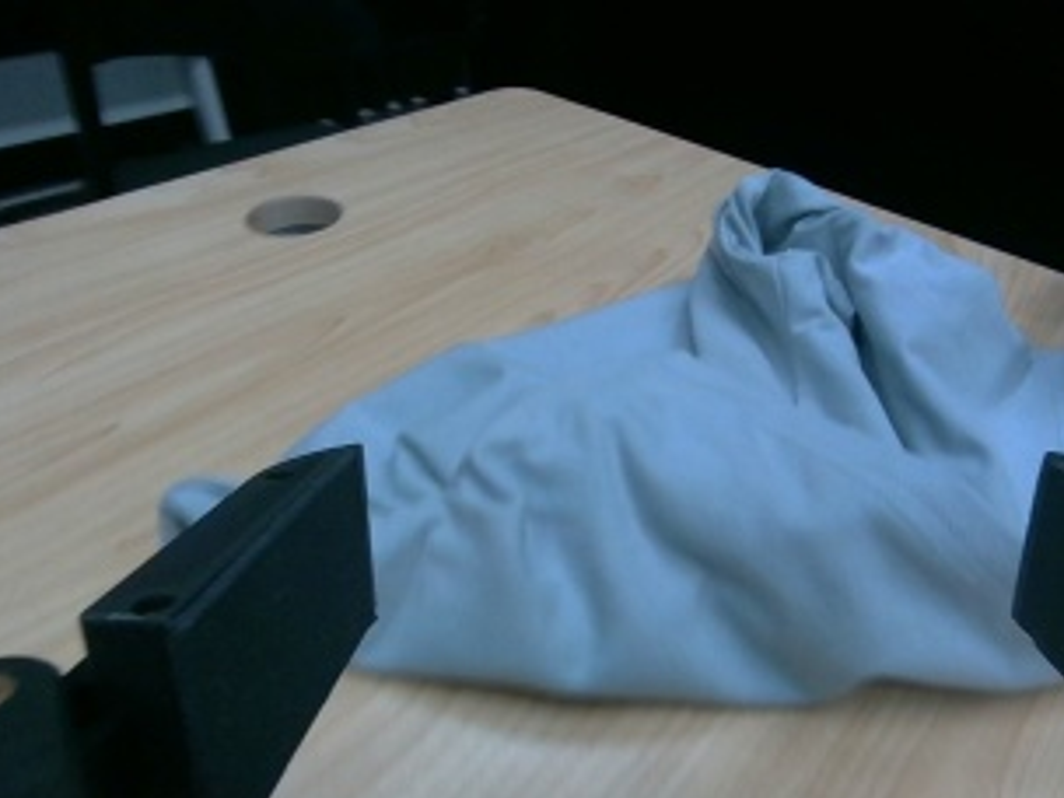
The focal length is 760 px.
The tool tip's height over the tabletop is 10.9 cm.
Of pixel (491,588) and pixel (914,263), pixel (914,263) is higher.
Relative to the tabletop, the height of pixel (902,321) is 4.2 cm.
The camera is 18.7 cm above the tabletop.
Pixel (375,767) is 0.0 cm above the tabletop.
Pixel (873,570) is 4.2 cm above the tabletop.
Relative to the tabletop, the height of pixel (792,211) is 5.5 cm.
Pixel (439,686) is 0.0 cm above the tabletop.
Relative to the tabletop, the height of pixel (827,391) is 2.5 cm.
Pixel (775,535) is 4.5 cm above the tabletop.
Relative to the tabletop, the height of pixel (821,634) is 2.6 cm.
